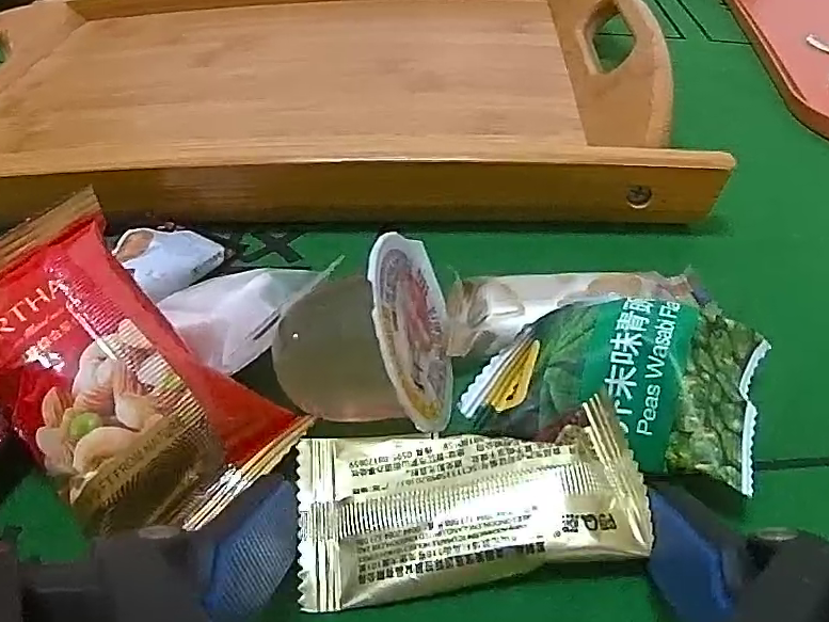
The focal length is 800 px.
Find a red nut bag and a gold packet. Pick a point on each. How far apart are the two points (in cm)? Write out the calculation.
Red nut bag: at (144, 436), depth ≈ 15.6 cm
Gold packet: at (399, 517), depth ≈ 15.8 cm
Difference across the image ≈ 5.6 cm
Depth difference = 15.8 − 15.6 = 0.2 cm
Straight-line distance = √(difference across the image² + depth difference²) = √(5.6² + 0.2²) = 5.6 cm
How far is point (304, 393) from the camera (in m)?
0.180
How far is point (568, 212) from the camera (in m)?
0.264
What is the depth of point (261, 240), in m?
0.264
